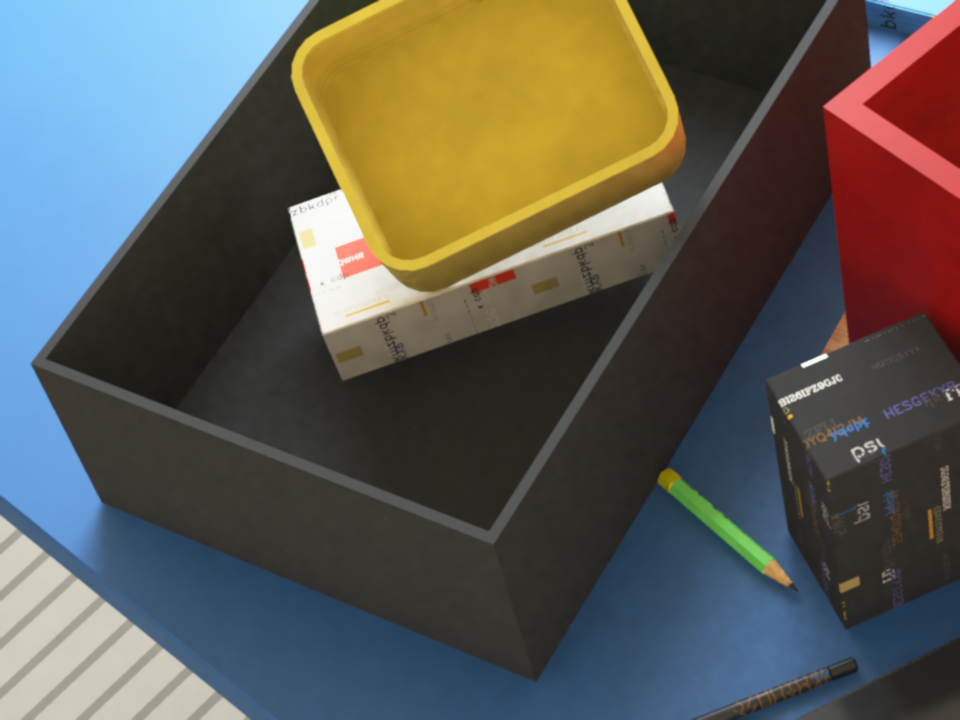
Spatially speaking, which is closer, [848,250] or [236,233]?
[848,250]

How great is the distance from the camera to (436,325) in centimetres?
133.0

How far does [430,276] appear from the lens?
1.281 metres

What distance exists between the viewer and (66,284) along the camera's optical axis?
1471 mm

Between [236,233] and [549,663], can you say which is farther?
[236,233]

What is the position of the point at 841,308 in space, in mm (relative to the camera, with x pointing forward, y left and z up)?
(1368, -185, 26)

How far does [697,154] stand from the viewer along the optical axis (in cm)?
144.4

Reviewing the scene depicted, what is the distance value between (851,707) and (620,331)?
0.202 meters

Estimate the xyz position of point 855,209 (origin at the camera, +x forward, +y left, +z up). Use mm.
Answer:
(1196, -168, 67)

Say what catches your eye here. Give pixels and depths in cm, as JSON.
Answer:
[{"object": "pencil", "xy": [723, 527], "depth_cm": 128.9}]

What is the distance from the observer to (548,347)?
4.535ft

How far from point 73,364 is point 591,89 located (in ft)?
0.945

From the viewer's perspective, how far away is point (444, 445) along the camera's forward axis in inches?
53.38

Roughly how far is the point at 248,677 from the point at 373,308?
0.191m

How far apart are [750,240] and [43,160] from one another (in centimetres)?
43.8

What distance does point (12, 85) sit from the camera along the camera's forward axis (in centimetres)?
157.4

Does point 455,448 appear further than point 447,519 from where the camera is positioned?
Yes

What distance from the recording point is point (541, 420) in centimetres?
135.5
